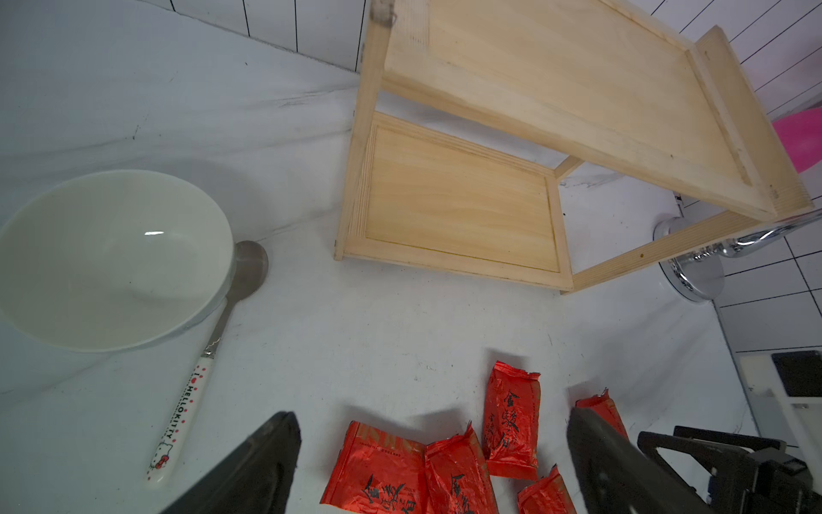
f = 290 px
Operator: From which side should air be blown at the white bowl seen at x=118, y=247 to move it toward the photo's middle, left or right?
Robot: left
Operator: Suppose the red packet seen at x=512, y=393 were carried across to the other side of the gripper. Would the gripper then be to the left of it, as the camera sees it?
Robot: no
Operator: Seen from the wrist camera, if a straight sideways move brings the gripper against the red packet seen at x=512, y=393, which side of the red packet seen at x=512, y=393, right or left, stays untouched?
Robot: right
